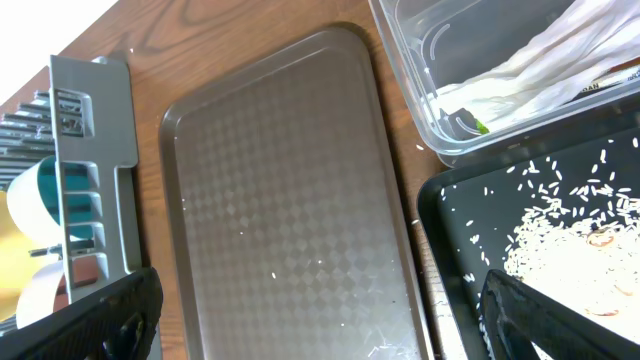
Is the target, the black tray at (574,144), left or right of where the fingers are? Right.
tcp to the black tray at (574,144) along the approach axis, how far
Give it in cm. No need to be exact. 15 centimeters.
